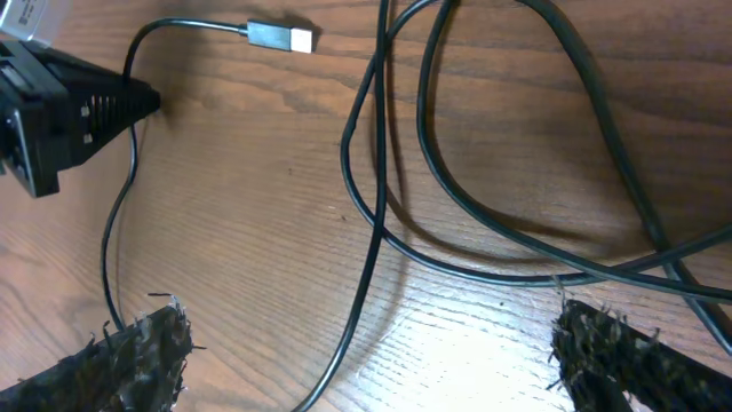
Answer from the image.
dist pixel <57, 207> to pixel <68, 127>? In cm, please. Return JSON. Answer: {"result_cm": 24.1}
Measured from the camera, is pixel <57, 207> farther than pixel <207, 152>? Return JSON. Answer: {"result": true}
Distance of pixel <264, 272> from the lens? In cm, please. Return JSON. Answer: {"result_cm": 23.8}
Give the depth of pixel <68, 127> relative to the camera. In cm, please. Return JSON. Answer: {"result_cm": 22.3}
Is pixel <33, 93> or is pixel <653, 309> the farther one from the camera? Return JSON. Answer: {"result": "pixel <33, 93>"}
